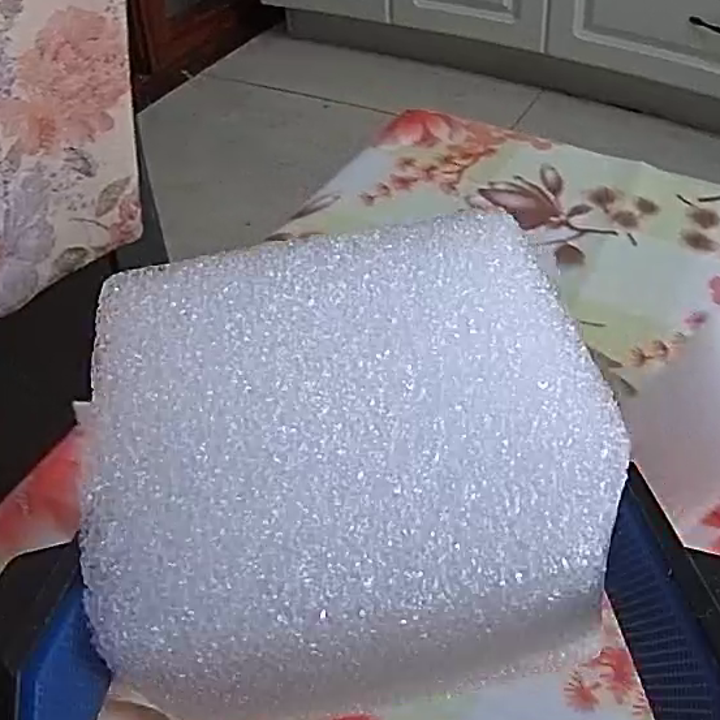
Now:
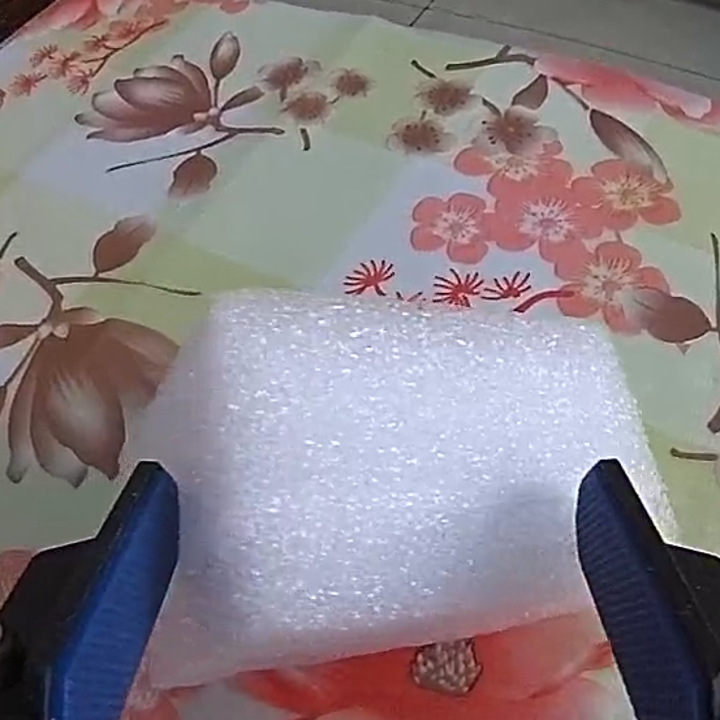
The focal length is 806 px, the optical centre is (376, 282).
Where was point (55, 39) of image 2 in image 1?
[408, 152]
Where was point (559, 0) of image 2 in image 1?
[620, 137]
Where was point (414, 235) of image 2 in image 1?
[714, 297]
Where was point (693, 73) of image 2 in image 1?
out of view
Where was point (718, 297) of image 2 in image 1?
out of view
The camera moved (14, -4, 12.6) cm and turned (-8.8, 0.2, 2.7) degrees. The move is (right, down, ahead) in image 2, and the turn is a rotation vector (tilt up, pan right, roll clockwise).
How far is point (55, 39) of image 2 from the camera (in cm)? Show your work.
Same point in image 1: (408, 152)
Lens distortion: too large to triangulate
Depth by eye: about 29.5 cm
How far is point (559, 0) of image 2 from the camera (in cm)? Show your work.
Same point in image 1: (620, 137)
Lens distortion: too large to triangulate
Depth by eye: about 141.2 cm
